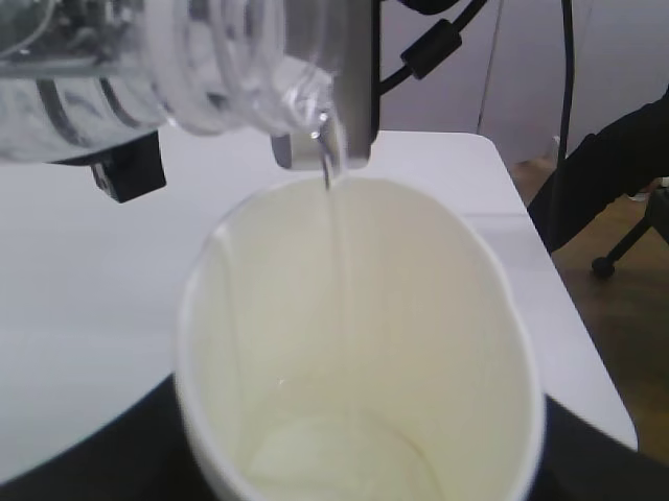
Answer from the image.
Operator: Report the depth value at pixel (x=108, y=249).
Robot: 37.1 cm
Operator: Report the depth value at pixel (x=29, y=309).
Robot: 31.8 cm
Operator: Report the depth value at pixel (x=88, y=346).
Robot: 29.3 cm
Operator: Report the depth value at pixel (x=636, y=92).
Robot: 164.6 cm
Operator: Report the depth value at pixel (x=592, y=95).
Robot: 165.4 cm
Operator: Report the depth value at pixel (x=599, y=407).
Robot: 26.0 cm
